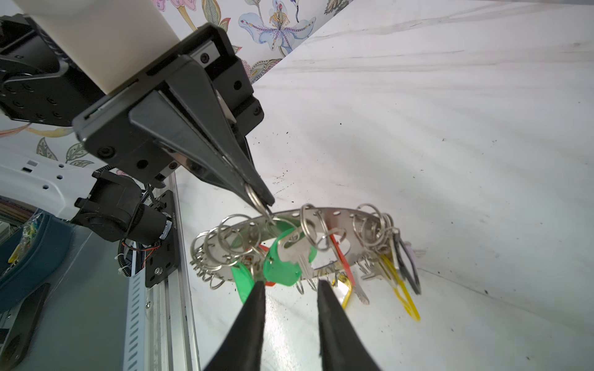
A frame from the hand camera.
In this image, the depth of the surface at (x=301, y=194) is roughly 33.4 cm.
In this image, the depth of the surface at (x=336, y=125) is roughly 38.0 cm.
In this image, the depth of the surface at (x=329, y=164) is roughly 34.1 cm.
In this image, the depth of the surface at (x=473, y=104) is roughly 28.8 cm.
